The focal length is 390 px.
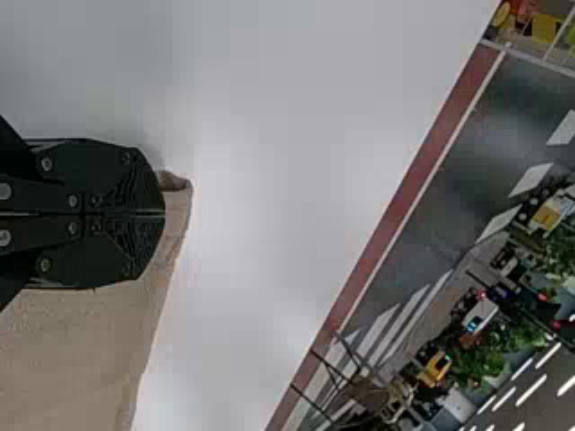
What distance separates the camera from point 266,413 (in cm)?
78.5

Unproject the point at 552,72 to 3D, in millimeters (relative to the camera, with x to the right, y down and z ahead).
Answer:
(2519, -1361, 3611)

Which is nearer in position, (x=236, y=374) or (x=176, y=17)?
(x=176, y=17)

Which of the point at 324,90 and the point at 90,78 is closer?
the point at 90,78

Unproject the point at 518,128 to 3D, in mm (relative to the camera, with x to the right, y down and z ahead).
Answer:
(2423, -917, 4009)

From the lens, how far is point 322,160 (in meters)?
0.379

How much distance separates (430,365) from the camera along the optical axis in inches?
343.03

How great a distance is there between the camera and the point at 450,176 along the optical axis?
11.169ft

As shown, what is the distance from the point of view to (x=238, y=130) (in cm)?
28.2

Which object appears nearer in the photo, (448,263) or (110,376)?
(110,376)

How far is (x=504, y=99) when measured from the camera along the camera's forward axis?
10.374ft

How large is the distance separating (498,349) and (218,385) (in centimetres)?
1111.6

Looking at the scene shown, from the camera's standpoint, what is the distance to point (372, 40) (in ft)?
1.051

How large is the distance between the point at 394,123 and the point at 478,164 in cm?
380.1

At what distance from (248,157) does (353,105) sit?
0.117 m

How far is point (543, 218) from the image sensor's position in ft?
25.023

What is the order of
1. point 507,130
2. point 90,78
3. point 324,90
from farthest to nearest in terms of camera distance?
point 507,130 > point 324,90 > point 90,78

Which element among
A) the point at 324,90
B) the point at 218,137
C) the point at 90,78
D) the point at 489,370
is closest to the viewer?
the point at 90,78

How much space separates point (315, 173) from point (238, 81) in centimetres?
14.7

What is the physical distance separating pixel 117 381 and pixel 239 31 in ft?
1.001

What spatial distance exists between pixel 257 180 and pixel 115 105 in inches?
5.54

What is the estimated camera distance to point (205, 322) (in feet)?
1.362

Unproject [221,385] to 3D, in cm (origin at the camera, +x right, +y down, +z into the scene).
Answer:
(-9.2, 23.7, 54.4)
